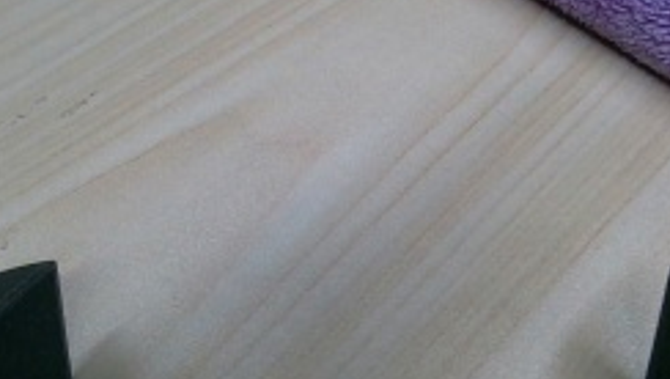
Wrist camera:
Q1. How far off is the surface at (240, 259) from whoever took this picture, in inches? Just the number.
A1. 4.3

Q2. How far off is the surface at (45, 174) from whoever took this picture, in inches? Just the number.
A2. 4.6

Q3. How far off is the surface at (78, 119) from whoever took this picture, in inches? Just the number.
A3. 4.9

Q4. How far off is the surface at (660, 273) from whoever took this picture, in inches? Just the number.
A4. 4.3

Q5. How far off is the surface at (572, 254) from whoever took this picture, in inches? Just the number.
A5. 4.4

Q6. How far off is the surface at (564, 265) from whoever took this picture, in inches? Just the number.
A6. 4.3

